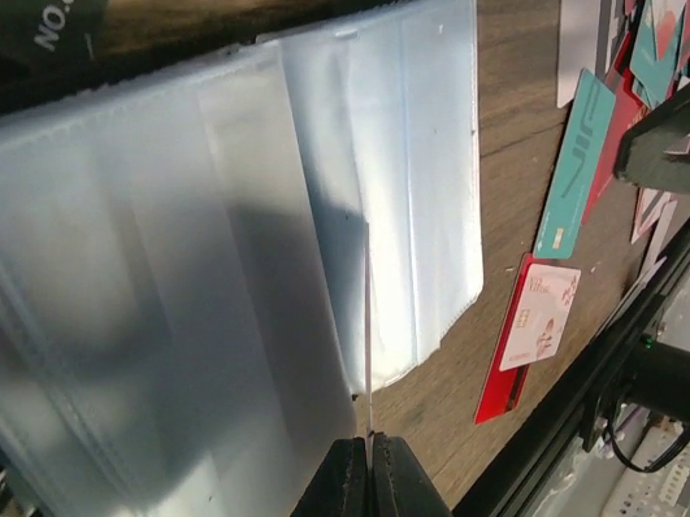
measured depth of pixel column 291, row 233: 10 centimeters
the holder @ column 140, row 252 vs the card @ column 368, row 330 closest: the holder
shallower of pixel column 367, row 246 and pixel column 161, row 399: pixel column 161, row 399
pixel column 437, row 309 depth from viewpoint: 15 centimeters
